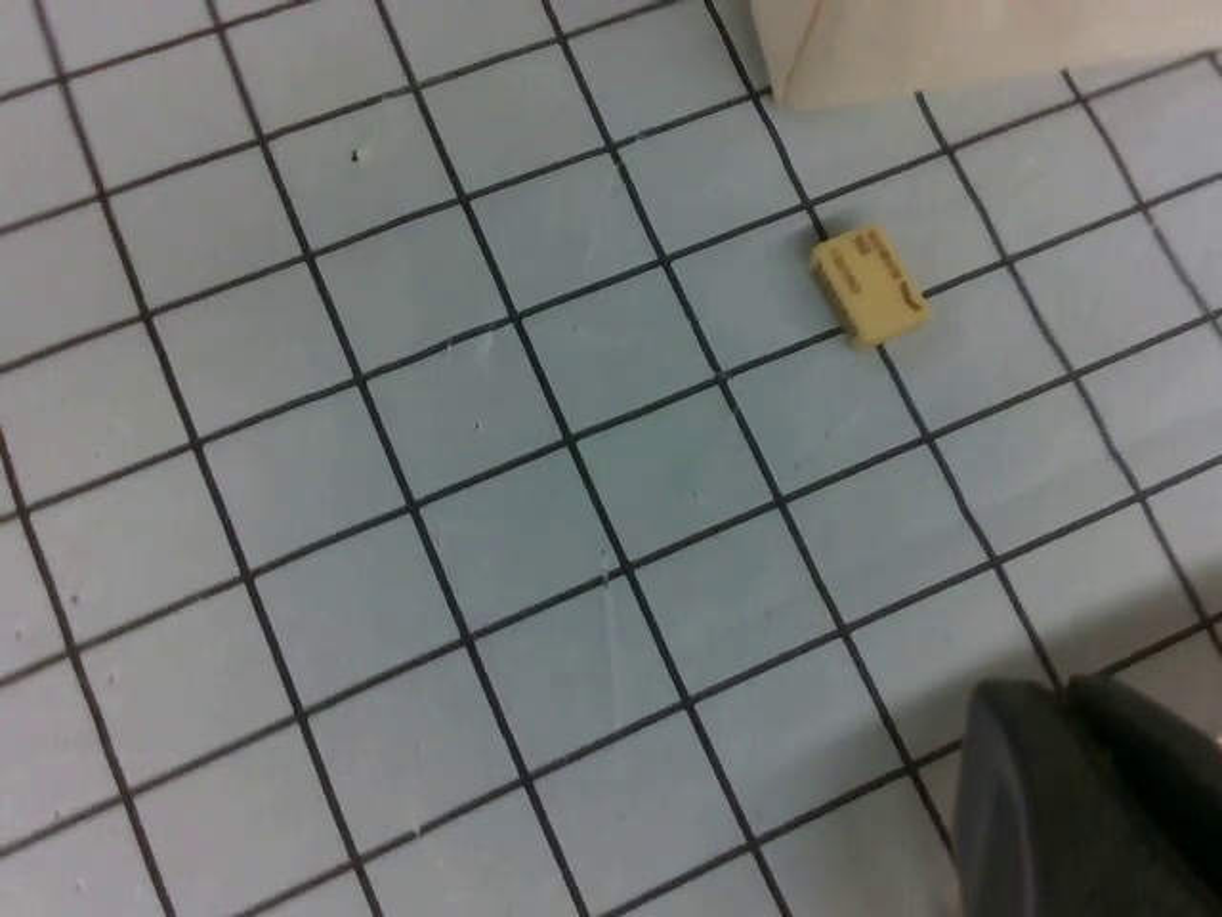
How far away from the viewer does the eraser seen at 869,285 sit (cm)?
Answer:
Around 35.8 cm
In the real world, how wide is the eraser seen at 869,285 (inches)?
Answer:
Around 1.0 in
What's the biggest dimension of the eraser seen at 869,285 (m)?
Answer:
Around 0.037 m
